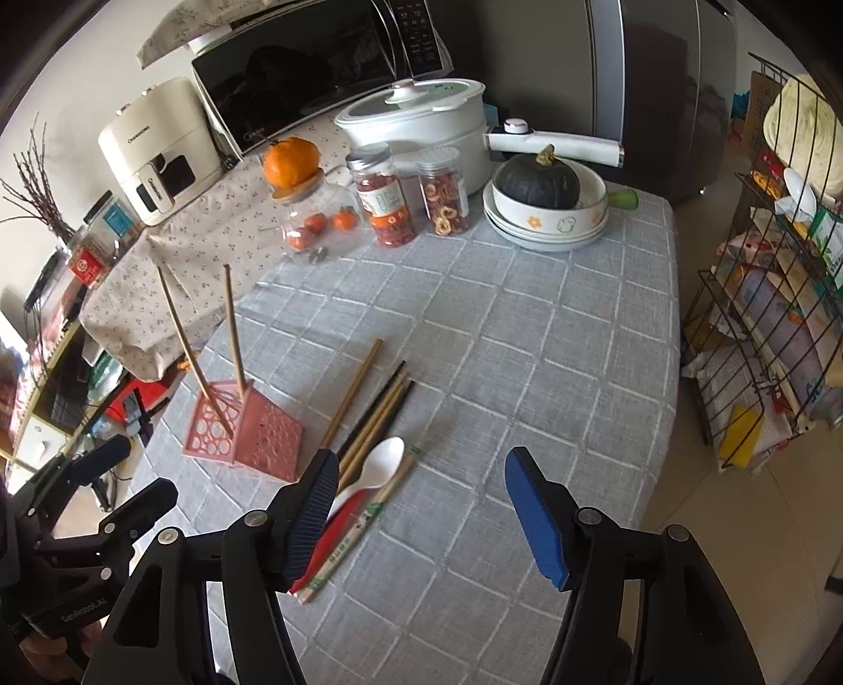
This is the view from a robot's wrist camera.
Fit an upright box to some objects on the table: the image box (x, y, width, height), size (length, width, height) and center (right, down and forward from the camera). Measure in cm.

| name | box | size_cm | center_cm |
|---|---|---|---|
| pink plastic basket | [183, 380, 120, 102] | [8.4, 7.5, 9.9] | [-17.2, 8.9, 27.7] |

